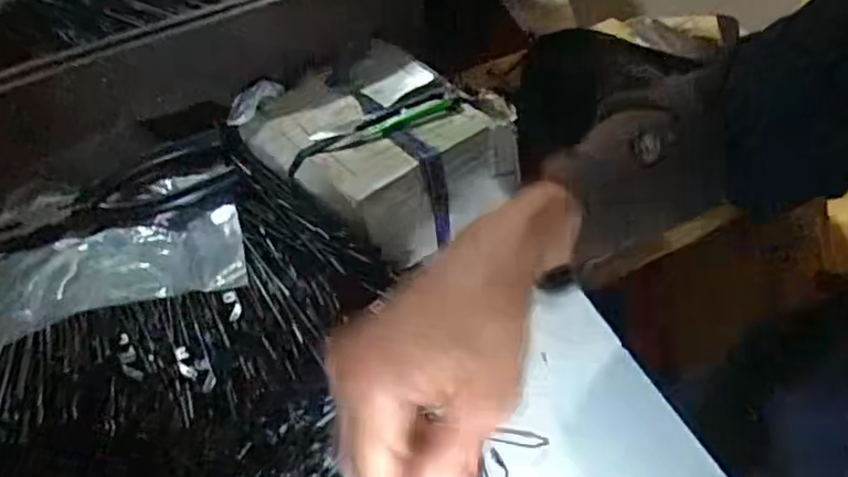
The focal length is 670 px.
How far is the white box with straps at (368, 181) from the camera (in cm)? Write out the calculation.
Edge pixels: (305, 74), (483, 213)
Real size ≈ 15.6 cm
Size in the image = sqrt((483 - 305)^2 + (213 - 74)^2) = 226 px
Distance from the camera = focal length * real size / size in the image = 670 * 15.6 / 226 = 46.2 cm
